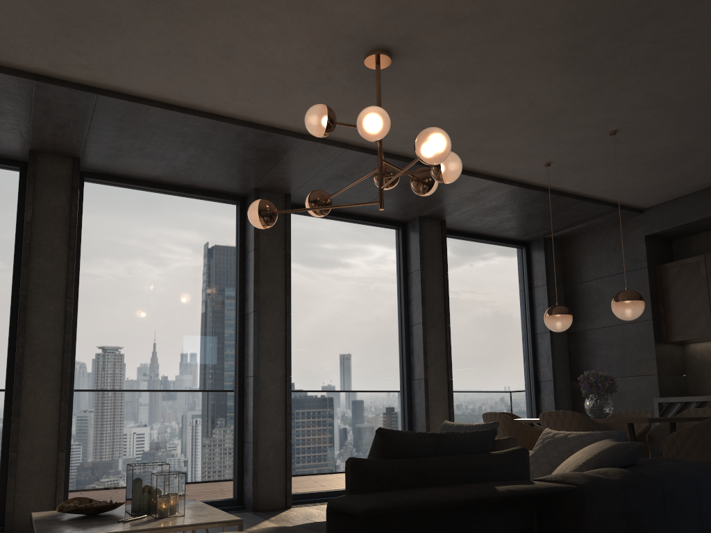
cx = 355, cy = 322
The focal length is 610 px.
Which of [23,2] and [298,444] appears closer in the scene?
[23,2]

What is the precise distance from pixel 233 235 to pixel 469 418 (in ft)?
11.1

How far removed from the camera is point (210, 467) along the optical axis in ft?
18.4

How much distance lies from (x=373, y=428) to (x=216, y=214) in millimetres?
2721

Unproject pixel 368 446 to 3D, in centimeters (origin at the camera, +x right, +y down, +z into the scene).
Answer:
(13, 130, 643)

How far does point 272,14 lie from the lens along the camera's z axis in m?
3.43

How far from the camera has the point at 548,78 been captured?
4.14m

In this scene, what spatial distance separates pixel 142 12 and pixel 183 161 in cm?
190

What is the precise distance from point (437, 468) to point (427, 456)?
0.28ft

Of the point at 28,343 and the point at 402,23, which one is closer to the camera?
the point at 402,23

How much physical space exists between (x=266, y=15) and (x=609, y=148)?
3.25m

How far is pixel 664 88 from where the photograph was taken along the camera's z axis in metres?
4.30

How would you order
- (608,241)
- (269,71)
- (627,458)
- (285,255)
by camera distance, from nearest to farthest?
(627,458), (269,71), (285,255), (608,241)

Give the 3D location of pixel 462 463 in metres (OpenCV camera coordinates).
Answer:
(0.38, 0.50, 2.16)

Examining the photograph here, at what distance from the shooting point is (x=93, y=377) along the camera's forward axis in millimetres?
5233

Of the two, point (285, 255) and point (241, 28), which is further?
point (285, 255)

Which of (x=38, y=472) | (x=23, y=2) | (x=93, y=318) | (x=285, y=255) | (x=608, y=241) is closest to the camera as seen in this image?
(x=23, y=2)

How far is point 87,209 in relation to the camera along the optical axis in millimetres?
5403

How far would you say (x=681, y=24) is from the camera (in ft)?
11.8

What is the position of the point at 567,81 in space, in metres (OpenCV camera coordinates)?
(1.45, -1.65, 4.19)

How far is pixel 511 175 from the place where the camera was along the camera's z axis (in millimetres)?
5838

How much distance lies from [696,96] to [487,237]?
3351mm

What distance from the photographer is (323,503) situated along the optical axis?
586 cm
